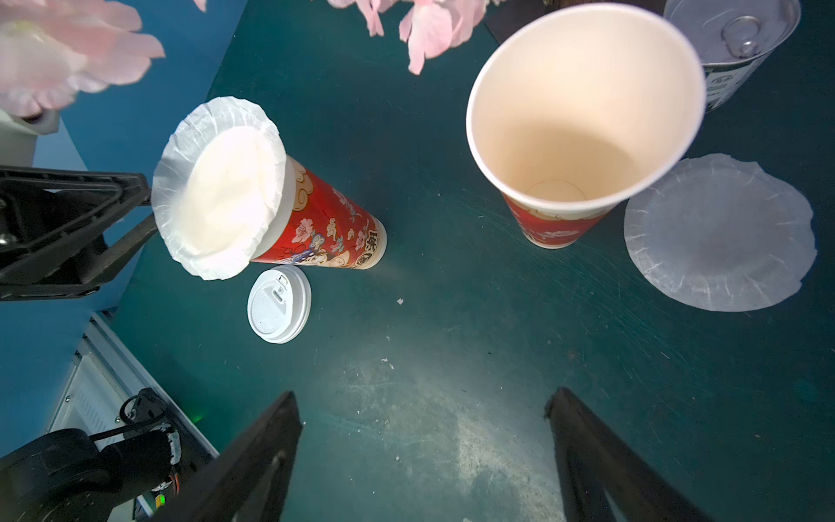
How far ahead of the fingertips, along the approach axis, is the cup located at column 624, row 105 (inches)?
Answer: Roughly 3.7 inches ahead of the tips.
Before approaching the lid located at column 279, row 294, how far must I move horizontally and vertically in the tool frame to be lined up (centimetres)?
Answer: To line the gripper up with the lid located at column 279, row 294 in its own frame, it should move 16.9 centimetres to the left and 11.5 centimetres down.
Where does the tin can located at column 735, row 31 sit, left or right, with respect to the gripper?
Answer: For the tin can located at column 735, row 31, it's right.
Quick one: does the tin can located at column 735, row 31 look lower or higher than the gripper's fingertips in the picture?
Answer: In the picture, the tin can located at column 735, row 31 appears higher than the gripper's fingertips.
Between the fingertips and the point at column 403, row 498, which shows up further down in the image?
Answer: In the image, the point at column 403, row 498 appears further down.
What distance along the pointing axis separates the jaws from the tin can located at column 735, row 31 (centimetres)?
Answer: Close to 18.4 centimetres.
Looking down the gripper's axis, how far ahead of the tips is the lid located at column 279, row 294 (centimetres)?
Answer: Something like 23.5 centimetres.
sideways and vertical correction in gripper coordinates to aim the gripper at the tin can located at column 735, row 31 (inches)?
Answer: The sideways and vertical offset from the gripper's axis to the tin can located at column 735, row 31 is 8.6 inches to the right and 4.9 inches up.
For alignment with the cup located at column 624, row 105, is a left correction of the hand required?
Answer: no
